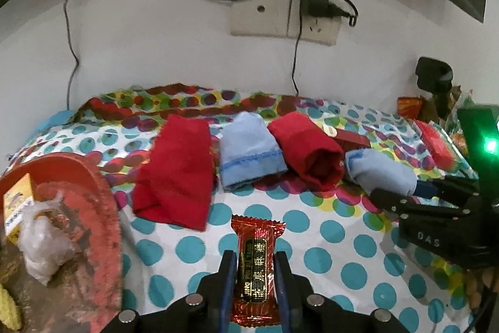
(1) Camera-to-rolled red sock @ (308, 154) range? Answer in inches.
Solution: The camera is 7.3in from the rolled red sock @ (308, 154).
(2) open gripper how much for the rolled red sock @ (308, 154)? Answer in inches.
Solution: Probably around 1.9in.
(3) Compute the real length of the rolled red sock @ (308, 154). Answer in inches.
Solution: Maybe 3.6in.
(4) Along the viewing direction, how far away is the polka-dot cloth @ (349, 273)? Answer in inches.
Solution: Close to 6.3in.
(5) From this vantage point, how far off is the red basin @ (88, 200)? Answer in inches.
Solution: Approximately 7.3in.
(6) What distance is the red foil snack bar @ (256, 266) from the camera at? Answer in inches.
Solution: 4.1in.
